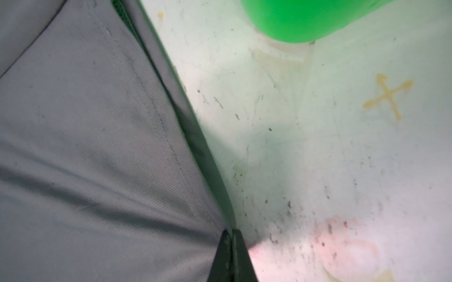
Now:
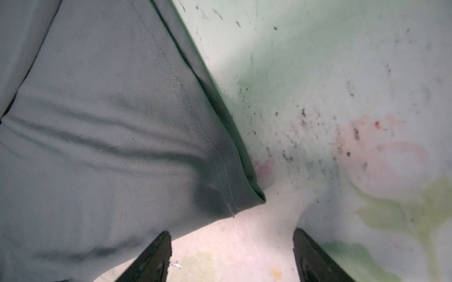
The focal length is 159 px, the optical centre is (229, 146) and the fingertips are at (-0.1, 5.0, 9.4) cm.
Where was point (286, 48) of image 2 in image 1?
[278, 148]
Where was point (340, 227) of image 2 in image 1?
out of view
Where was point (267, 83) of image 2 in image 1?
[259, 173]
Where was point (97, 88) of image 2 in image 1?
[75, 139]
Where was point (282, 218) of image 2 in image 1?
out of view
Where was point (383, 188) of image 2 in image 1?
[347, 274]
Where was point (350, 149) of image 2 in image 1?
[324, 240]
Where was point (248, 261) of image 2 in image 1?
out of view
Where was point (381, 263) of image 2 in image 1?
out of view
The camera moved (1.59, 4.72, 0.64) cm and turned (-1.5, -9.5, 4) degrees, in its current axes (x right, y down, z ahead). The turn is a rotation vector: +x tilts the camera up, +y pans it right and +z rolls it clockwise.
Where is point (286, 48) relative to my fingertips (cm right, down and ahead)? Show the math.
In image 1: (278, 148)
Lens distortion: small
Corrected for the turn = (278, 148) rotated by (1.5, 9.5, -4) degrees = (309, 139)
Disparity in y = 139 - 48 = 91 px
Pixels from centre = 139 - 146 = -7 px
Depth = (focal length * move down - pixels from centre * move ahead) / disparity = (159 * 4.72 - (-7) * 0.64) / 91 = (750.48 - (-4.48)) / 91 = 754.96 / 91 = 8.3 cm
Right of the camera: about 3.0 cm
Down from the camera: about -4.8 cm
Offset = (right, down, depth) - fingertips = (3.0, -4.8, 8.3) - (-0.1, 5.0, 9.4) = (3.1, -9.8, -1.1) cm
Between the fingers? no
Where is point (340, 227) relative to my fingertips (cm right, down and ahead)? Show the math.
In image 1: out of view, so can't triangulate
Estimated depth: about 8.9 cm
Right of the camera: about 6.2 cm
Down from the camera: about 4.2 cm
Offset = (right, down, depth) - fingertips = (6.2, 4.2, 8.9) - (-0.1, 5.0, 9.4) = (6.3, -0.8, -0.5) cm
Between the fingers? no
